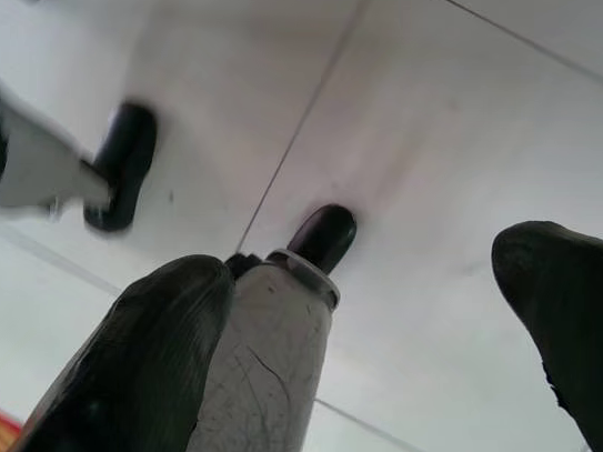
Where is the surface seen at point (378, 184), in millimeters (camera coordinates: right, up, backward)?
(104, 56, -604)

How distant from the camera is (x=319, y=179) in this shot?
0.613m

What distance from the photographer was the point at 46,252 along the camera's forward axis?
0.678 meters

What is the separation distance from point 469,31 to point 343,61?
0.545 ft

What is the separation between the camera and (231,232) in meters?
0.640

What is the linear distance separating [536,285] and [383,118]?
534 millimetres

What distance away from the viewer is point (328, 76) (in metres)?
0.592

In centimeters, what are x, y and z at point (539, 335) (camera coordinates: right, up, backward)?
(4.5, -2.1, -8.4)

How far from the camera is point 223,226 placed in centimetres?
64.1

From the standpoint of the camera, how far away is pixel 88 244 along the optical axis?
0.671m

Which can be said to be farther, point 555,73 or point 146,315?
point 555,73

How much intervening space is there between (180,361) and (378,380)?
62.0cm

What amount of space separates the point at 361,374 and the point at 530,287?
1.961ft

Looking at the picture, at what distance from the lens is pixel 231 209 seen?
0.636m

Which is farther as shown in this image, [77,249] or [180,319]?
[77,249]

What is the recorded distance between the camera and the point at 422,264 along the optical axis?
0.613 m

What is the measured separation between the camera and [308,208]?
0.621 m

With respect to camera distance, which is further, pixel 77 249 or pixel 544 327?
pixel 77 249

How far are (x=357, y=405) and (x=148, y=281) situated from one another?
0.636 meters

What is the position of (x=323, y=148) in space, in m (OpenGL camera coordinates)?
(0.030, 0.106, -0.606)

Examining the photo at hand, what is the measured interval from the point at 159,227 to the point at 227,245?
0.103 metres
